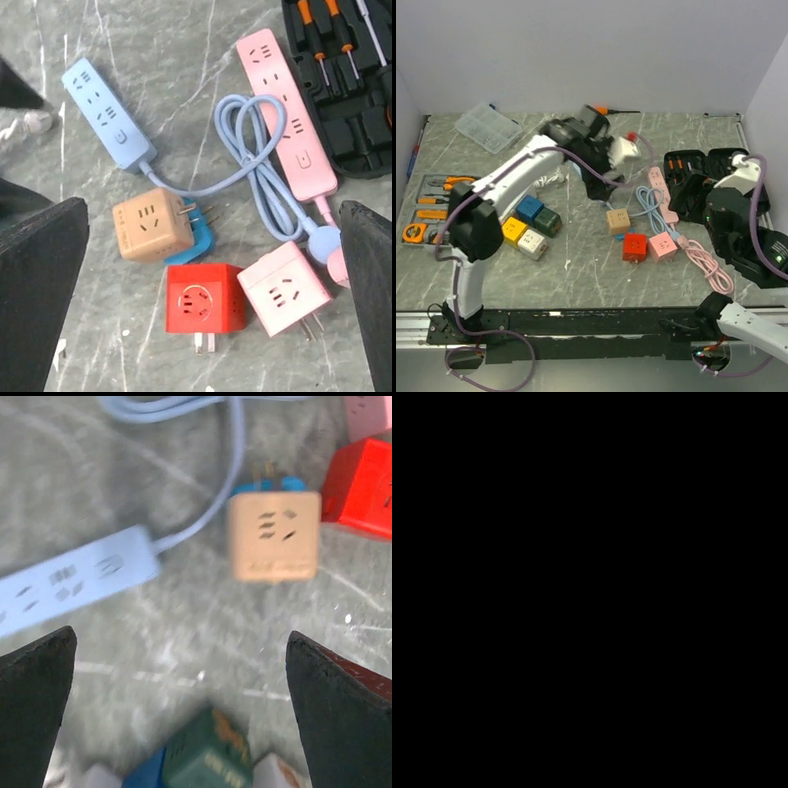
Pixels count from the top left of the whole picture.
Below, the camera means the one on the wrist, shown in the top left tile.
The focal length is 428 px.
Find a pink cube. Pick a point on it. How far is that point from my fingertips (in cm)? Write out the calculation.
Where the fingertips would meet: at (211, 208), depth ≈ 14.9 cm
Pink cube: at (282, 289), depth ≈ 35.9 cm
Ahead = object depth - fingertip depth = 35.9 - 14.9 = 21.0 cm
Right of the fingertips ≈ 5.2 cm
Down from the fingertips ≈ 9.5 cm
Straight-line distance = sqrt(ahead^2 + right^2 + down^2) = sqrt(21.0^2 + 5.2^2 + 9.5^2) = 23.6 cm
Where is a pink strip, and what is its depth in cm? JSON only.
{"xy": [289, 122], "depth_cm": 44.0}
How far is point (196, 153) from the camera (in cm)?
49.2
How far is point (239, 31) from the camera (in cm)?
52.9
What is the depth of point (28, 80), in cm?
60.7
